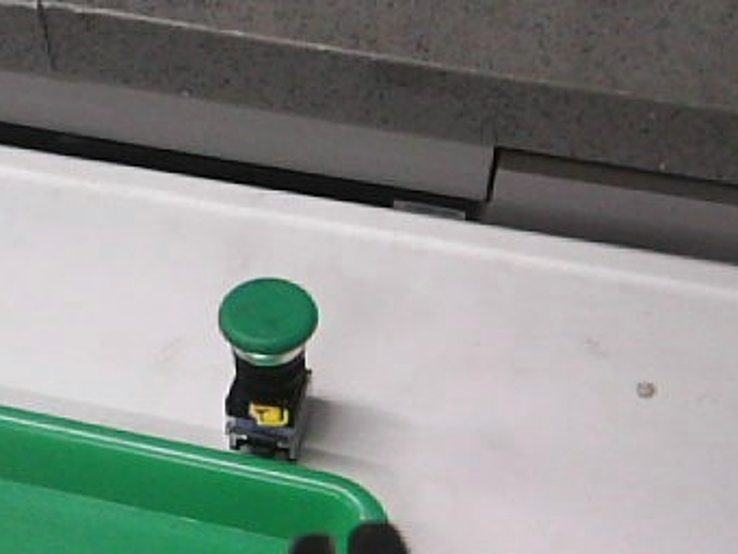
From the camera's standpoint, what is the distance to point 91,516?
42.3cm

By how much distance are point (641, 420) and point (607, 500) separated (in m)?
0.048

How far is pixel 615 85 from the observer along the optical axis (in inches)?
19.13

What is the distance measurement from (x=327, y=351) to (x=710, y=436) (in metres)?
0.174

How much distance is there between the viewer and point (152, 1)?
1.685ft

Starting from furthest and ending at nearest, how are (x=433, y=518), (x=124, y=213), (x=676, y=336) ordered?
(x=124, y=213) > (x=676, y=336) > (x=433, y=518)

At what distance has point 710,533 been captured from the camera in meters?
0.439

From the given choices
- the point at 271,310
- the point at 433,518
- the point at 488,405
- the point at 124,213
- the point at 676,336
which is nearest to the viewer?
the point at 271,310

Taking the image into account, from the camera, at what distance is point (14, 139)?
1.938 ft

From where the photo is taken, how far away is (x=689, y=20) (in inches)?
20.79

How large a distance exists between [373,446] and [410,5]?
0.711 ft

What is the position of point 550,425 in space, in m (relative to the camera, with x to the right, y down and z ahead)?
(0.080, 0.066, 0.471)

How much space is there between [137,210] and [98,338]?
0.294 feet

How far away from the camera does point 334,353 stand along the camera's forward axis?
0.492 meters

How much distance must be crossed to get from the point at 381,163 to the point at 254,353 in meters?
0.190

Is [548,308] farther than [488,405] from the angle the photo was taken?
Yes

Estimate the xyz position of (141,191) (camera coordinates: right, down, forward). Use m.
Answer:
(-0.121, -0.045, 0.564)

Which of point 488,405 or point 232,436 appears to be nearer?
point 232,436

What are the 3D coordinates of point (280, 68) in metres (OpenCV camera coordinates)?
(-0.042, -0.098, 0.506)

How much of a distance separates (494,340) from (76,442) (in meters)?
0.199

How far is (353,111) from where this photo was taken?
0.515 m

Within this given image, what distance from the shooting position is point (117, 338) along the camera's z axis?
1.608 feet
